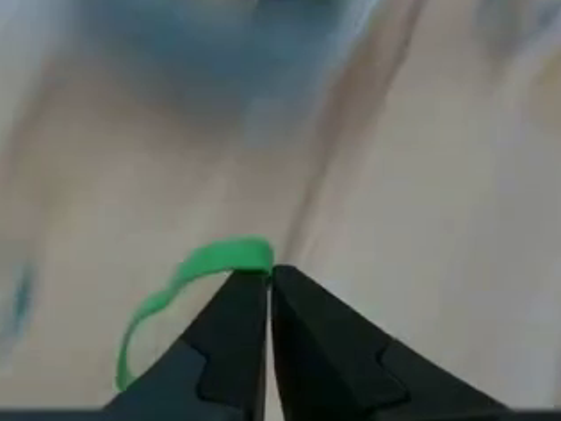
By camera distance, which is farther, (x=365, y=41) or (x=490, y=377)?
(x=365, y=41)

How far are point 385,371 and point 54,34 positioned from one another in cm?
21.8

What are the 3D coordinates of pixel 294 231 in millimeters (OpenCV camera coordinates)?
(5, 7, 218)

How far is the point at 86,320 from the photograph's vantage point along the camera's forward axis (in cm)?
19.4

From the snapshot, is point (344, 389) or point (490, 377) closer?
point (344, 389)

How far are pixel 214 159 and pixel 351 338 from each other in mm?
155

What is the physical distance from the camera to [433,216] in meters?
0.23

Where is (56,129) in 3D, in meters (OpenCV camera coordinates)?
(-0.089, -0.032, 0.219)

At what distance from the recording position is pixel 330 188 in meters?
0.23

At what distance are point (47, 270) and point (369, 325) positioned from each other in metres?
0.15

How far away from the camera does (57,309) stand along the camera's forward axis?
19.4 centimetres

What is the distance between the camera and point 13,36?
0.757ft

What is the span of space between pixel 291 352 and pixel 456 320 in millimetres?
141

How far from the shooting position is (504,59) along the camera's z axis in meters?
0.26

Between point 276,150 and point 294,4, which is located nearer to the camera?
point 276,150

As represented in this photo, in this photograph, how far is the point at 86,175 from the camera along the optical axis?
0.701ft

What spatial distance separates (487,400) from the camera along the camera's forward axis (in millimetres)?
65

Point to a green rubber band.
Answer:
(175, 291)
